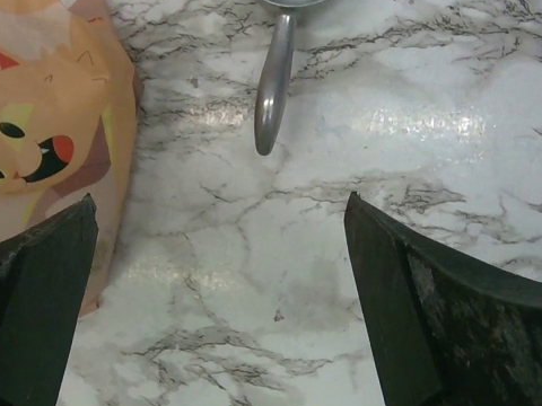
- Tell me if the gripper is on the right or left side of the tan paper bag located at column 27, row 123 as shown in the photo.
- Right.
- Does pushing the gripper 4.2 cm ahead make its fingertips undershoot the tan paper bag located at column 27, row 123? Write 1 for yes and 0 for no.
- 1
